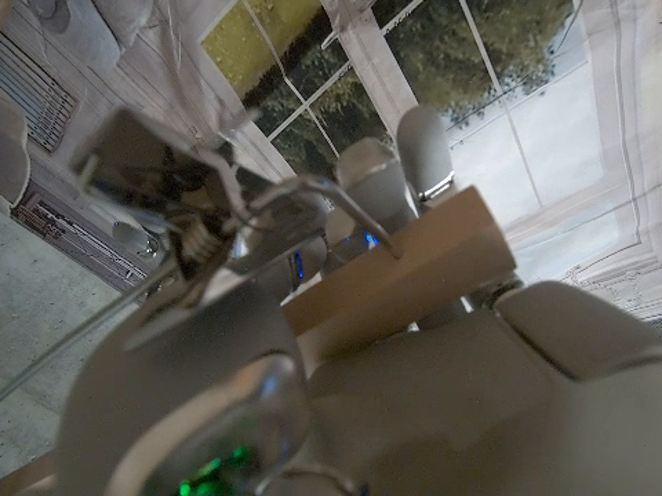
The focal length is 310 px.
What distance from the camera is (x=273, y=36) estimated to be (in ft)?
1.207

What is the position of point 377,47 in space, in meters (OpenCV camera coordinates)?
(0.049, -0.190, 0.318)

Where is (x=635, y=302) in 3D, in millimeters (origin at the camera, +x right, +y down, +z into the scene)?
(506, 83, 458)

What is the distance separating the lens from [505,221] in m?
0.411

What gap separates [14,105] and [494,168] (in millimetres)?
718

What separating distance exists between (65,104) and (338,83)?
43.1 centimetres

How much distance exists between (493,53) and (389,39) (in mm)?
102

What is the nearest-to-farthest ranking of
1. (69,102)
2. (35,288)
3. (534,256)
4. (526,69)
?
(526,69)
(534,256)
(69,102)
(35,288)

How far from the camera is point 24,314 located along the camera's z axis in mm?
702

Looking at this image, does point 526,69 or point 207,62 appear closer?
point 526,69

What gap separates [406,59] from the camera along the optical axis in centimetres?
31.4

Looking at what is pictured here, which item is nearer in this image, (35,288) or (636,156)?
(636,156)

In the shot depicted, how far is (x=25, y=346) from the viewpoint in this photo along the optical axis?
0.685 m

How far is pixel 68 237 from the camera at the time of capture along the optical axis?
2.177ft

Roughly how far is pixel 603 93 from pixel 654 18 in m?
0.061

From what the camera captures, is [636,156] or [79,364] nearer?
[636,156]

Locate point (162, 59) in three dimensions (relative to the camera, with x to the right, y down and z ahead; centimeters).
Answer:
(-22.3, -23.1, 44.3)

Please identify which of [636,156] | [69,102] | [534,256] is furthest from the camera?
[69,102]

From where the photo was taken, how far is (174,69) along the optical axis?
1.433 feet

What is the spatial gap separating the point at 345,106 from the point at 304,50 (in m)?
0.070

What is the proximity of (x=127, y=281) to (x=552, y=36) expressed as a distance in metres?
0.822

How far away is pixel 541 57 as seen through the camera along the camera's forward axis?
276 millimetres

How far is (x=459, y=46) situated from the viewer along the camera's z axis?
0.956 feet
